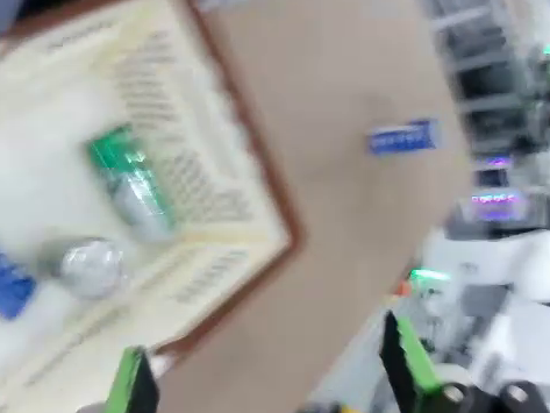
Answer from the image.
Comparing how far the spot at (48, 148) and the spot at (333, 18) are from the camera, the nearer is the spot at (48, 148).
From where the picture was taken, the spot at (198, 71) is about 31.9 cm away.
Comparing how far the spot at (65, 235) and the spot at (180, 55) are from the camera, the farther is the spot at (65, 235).
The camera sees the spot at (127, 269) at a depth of 45.5 cm.
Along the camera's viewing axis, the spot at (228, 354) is 54.6 cm out.
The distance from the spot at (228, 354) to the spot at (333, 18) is 59.0 cm.
